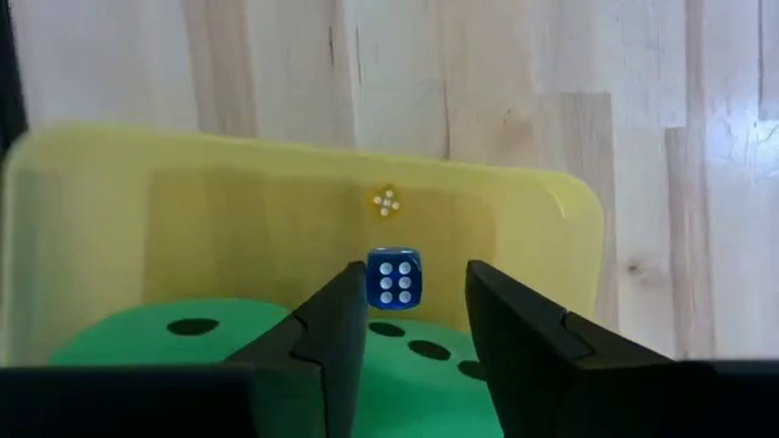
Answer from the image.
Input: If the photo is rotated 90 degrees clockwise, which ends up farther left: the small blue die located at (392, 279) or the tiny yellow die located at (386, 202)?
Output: the small blue die
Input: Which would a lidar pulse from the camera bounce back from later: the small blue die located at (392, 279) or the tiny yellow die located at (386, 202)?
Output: the tiny yellow die
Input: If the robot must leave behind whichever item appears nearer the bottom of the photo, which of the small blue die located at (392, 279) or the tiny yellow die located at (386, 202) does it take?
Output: the tiny yellow die
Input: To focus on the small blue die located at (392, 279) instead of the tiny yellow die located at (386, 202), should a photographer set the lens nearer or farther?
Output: nearer
